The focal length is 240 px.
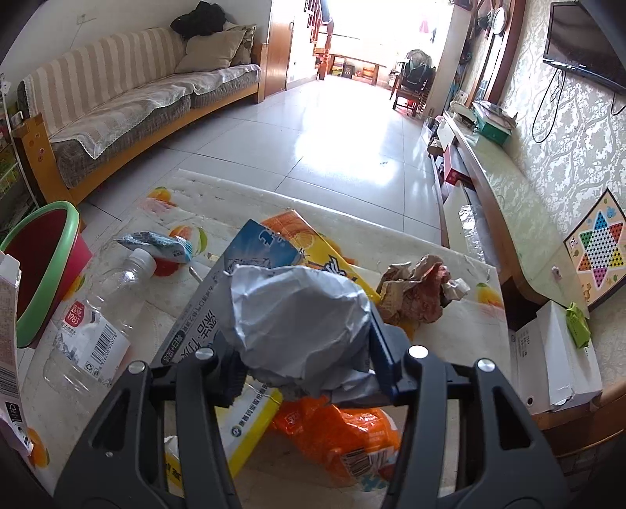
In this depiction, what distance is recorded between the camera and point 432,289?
19.8 cm

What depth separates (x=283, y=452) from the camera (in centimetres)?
13.2

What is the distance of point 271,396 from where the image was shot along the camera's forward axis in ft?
0.37

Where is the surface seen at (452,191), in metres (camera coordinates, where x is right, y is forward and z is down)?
(0.643, 0.945, -0.247)

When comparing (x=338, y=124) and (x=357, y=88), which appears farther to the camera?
(x=357, y=88)

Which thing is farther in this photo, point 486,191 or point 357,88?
point 357,88

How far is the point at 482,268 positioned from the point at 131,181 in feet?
4.61

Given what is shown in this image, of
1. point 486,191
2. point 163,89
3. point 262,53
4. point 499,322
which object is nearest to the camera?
point 499,322

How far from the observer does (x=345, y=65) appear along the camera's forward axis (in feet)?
11.45

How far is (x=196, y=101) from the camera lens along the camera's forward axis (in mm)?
1122

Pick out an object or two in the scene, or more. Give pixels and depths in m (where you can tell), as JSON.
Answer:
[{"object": "white box", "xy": [556, 360]}, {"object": "yellow box", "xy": [250, 431], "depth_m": 0.097}, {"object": "clear plastic bottle", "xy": [90, 325]}, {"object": "orange wrapper", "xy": [340, 435], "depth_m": 0.099}, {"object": "crumpled grey paper wad", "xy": [297, 321], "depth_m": 0.076}, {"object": "blue packet", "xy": [157, 243], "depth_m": 0.207}]

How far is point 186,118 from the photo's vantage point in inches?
44.60

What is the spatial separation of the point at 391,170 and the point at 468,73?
1869 millimetres

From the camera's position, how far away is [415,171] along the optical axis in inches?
55.12

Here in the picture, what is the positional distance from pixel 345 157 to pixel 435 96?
6.211 ft

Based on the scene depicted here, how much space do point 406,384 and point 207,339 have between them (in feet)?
0.41

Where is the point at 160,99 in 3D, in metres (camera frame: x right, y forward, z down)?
(-0.748, 0.851, -0.721)

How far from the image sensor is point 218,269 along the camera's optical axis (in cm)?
15.8
